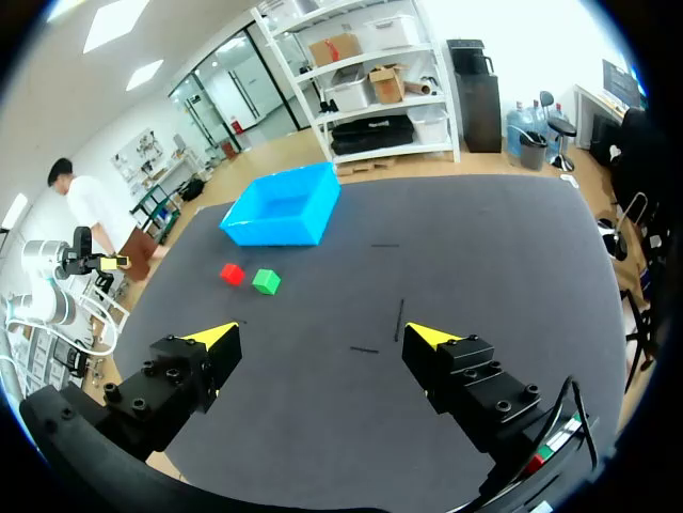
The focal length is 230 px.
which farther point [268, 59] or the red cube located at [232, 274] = Point [268, 59].
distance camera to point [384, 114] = 176 centimeters.
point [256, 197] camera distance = 54 centimeters.
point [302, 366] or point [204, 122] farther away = Point [204, 122].
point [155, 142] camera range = 329 centimeters.
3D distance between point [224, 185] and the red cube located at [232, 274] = 329 centimeters.
